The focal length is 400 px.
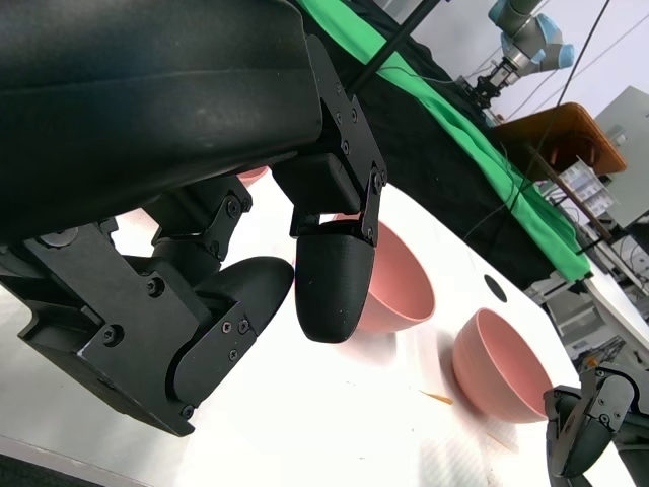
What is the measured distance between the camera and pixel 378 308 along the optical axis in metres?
0.296

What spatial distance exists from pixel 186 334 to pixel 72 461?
0.117 metres

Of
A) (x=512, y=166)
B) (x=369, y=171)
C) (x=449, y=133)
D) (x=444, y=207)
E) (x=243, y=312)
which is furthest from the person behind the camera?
(x=512, y=166)

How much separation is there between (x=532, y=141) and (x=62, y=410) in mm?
1225

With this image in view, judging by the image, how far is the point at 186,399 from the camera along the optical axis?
98 millimetres

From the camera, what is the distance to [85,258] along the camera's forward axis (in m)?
0.074

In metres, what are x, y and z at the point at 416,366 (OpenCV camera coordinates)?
(0.081, 0.115, 0.375)

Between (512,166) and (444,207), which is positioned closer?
(444,207)

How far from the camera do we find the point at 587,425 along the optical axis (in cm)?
23.6

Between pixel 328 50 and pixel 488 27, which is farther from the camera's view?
pixel 488 27

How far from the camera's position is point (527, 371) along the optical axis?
430 mm

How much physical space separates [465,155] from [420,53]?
0.450 m

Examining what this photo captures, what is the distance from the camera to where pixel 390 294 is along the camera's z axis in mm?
377

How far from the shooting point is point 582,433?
23.6 centimetres

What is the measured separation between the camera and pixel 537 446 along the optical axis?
43.4cm

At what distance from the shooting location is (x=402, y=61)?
0.871 meters

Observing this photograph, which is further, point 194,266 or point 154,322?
point 194,266

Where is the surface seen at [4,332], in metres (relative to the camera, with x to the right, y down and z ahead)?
(-0.143, 0.039, 0.175)

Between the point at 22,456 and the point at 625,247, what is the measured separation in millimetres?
3120

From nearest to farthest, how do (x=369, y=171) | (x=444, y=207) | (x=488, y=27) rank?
1. (x=369, y=171)
2. (x=444, y=207)
3. (x=488, y=27)

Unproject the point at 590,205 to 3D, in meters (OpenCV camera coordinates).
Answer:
(0.680, -0.099, 1.039)

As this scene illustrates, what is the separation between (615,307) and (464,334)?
110.9 centimetres
